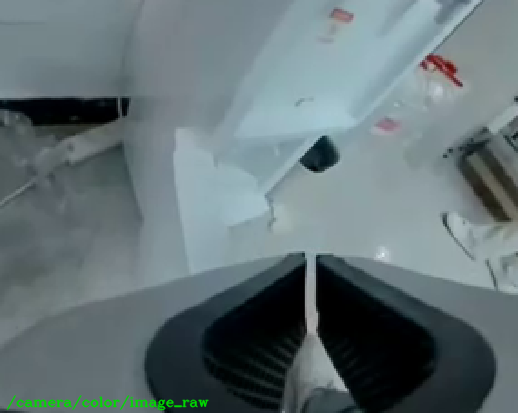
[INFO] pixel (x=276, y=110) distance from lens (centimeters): 34.4
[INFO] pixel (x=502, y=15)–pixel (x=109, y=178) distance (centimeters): 158.5
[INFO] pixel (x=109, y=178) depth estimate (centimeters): 65.5
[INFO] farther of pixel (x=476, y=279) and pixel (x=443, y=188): pixel (x=443, y=188)
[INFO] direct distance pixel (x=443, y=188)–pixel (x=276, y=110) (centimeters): 143.3
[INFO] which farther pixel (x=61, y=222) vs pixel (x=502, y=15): pixel (x=502, y=15)
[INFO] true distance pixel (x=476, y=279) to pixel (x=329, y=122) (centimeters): 129.6
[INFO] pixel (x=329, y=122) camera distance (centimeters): 39.7
